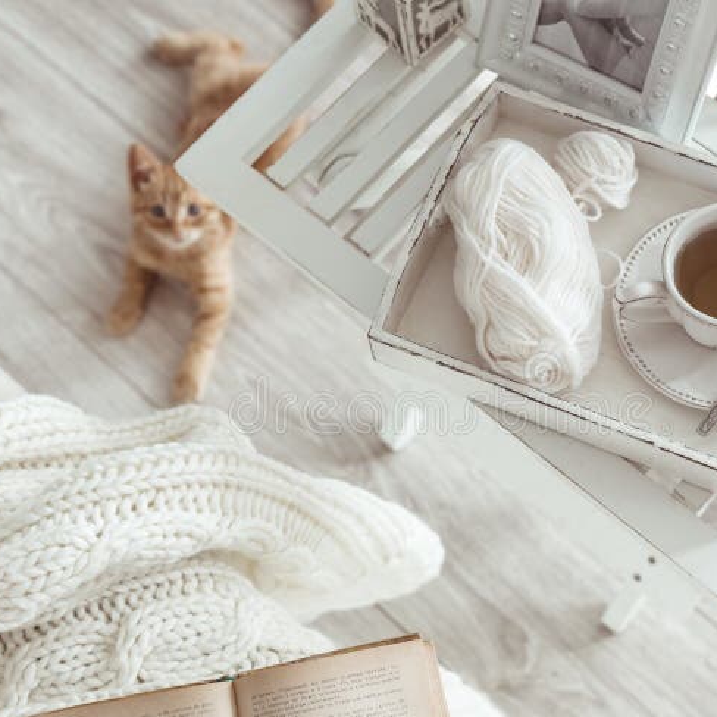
So how far away from us is the distressed white crate @ (x=611, y=384) in this picture? Round it.
=> 43 in
Roughly how far is the distressed white crate @ (x=611, y=384) from the ball of white yarn @ (x=525, y=268) in the actual scene? Round it.
=> 4 in
Please compute the straight-line distance between point (x=109, y=520) and the white ceramic teacup @ (x=695, y=319). Round it.
=> 15 in
How far is point (x=526, y=227) away from point (x=482, y=290)? Round it.
=> 2 in
How far does the white ceramic teacup lie from the point of view of this shot? Round it.
=> 41 in
depth from camera for the ball of white yarn @ (x=525, y=268)
Round it.
=> 41 in
distance from camera to point (x=109, y=520)? Round it.
=> 42 in
